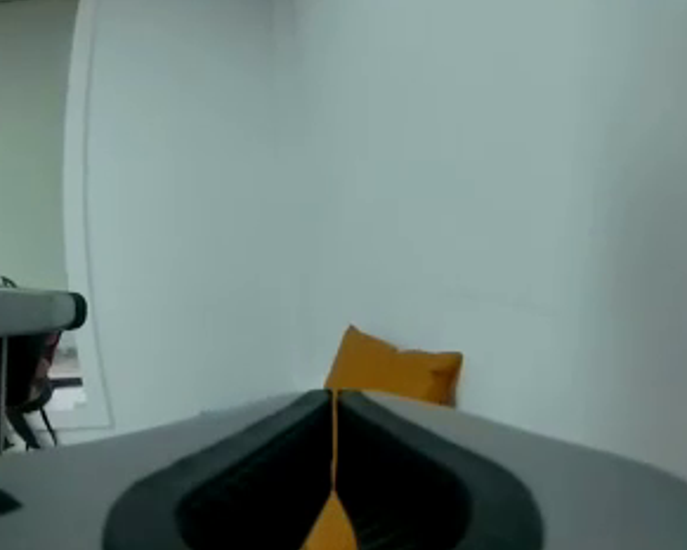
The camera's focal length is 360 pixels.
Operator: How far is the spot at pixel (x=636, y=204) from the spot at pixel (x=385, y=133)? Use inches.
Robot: 22.2
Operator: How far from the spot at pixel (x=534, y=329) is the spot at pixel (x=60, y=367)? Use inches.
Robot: 80.3
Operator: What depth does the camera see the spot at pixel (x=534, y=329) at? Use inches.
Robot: 18.5
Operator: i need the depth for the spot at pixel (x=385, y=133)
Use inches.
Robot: 29.9
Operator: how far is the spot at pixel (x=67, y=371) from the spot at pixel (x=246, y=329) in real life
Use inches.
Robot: 39.5
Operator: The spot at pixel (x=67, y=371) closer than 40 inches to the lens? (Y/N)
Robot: N
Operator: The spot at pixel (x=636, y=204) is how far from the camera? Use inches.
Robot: 12.1
